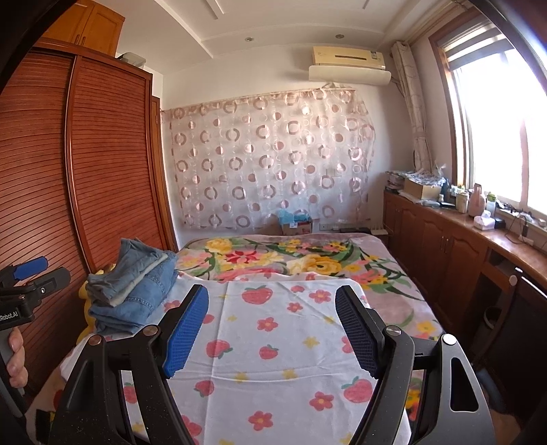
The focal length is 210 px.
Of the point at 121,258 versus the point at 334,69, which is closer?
the point at 121,258

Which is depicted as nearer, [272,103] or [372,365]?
[372,365]

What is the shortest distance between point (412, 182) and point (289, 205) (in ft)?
3.987

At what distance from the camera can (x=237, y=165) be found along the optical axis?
2073mm

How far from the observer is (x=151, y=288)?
18.02 inches

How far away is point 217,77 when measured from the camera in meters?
1.794

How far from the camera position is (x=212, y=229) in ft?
7.615

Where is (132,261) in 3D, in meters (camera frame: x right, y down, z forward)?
(-0.382, 0.070, 0.491)

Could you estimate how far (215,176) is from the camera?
2.140 metres

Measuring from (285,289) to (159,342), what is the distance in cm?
48.7

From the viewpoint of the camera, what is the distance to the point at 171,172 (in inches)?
86.27

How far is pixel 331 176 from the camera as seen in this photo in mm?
1979

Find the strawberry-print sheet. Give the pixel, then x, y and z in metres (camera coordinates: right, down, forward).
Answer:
(274, 342), at (0.005, 0.202, 0.366)

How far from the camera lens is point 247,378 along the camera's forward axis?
28.7 cm

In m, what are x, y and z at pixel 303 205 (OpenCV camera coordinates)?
(0.318, -0.306, 2.103)

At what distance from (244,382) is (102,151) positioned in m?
1.209

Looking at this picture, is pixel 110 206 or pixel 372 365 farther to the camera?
pixel 110 206

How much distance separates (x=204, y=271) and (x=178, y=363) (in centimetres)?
114.2
